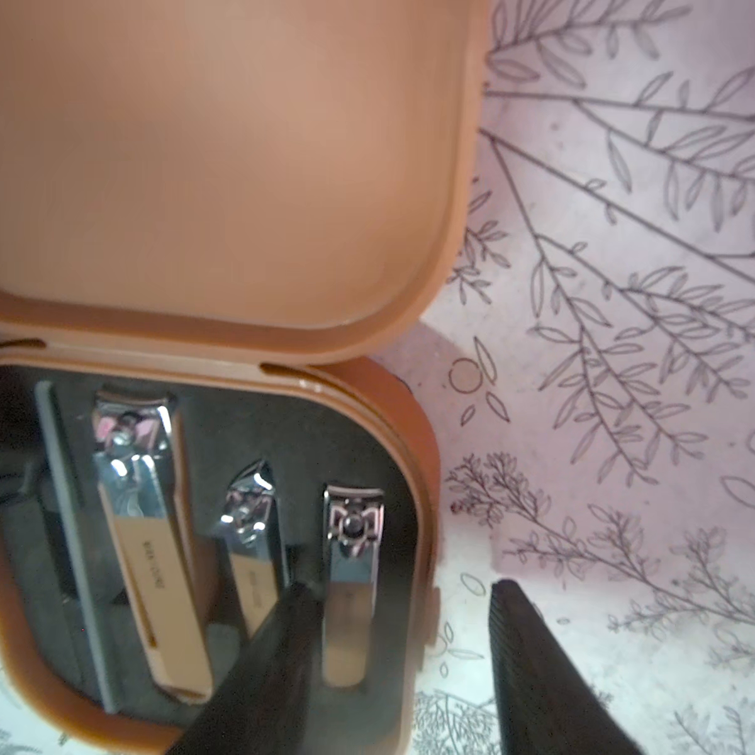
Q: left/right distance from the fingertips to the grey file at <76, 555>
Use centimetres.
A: 7.8 to the left
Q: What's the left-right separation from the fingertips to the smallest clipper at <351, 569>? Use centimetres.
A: 1.1 to the left
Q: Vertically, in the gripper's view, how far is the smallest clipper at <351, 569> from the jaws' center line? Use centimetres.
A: 0.9 up
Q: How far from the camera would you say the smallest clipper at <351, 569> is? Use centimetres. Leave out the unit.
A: 9.4
